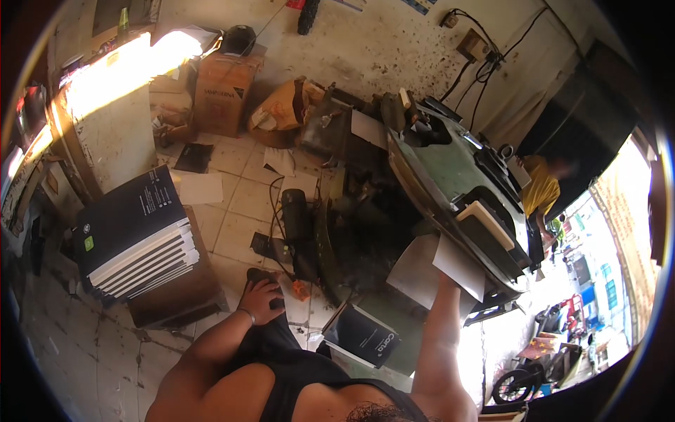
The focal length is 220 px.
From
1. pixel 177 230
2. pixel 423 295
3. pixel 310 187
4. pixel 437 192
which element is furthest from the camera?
pixel 310 187

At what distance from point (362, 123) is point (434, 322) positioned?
2.599 ft

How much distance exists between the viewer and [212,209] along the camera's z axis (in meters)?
1.120

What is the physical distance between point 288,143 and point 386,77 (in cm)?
89.0

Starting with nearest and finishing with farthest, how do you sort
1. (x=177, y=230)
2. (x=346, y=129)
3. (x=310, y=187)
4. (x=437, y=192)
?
(x=177, y=230) → (x=437, y=192) → (x=346, y=129) → (x=310, y=187)

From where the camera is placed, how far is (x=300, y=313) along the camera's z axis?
104.7 cm

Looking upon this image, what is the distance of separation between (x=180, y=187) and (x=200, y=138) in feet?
1.294

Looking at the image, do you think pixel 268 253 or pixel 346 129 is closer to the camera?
pixel 346 129

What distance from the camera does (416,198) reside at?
592 millimetres

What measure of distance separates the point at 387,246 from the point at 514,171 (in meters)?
0.951

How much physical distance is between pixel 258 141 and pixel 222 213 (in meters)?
0.628

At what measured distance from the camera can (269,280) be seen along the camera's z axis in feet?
2.138

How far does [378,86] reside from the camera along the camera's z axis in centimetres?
141.1

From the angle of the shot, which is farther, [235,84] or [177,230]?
[235,84]

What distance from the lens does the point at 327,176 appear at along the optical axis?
64.12 inches

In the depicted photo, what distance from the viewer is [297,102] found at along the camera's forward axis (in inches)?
48.20

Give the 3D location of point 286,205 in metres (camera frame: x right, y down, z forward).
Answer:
(-0.271, -0.033, 1.279)

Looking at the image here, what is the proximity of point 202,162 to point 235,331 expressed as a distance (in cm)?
118.2

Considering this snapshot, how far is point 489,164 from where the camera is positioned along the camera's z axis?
74.7 cm

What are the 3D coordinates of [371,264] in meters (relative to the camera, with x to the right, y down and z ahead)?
(0.208, 0.276, 1.097)

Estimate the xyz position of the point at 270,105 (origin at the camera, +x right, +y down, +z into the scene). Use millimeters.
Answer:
(-389, -674, 1230)

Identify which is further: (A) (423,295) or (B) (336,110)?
(B) (336,110)

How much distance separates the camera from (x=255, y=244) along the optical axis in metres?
1.143
